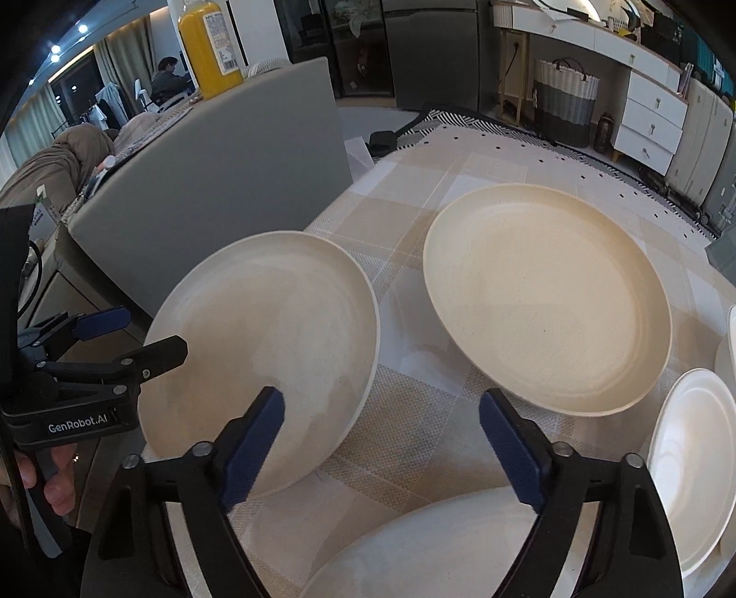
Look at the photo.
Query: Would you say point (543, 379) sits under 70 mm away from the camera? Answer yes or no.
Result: no
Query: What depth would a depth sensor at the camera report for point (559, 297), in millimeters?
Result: Around 197 mm.
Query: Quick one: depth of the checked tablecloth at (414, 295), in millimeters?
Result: It's 218 mm away.
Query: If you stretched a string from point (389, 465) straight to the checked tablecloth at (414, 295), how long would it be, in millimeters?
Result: I get 126 mm.
